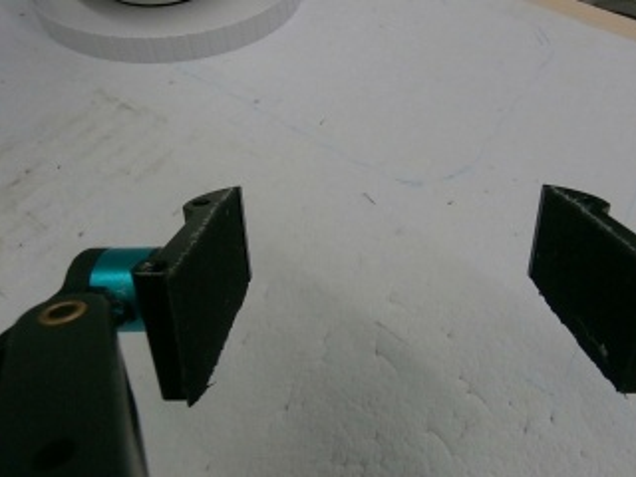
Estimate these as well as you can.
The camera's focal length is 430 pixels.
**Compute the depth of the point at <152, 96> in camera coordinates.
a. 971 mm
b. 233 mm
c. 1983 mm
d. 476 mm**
b.

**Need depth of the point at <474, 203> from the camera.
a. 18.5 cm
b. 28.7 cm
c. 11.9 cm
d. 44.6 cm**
a.

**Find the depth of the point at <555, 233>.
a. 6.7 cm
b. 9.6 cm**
b.

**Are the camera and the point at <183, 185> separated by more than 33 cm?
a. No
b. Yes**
a.

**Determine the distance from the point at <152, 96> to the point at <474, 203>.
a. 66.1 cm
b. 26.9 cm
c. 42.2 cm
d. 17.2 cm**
d.

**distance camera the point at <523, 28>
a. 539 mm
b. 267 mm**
b.

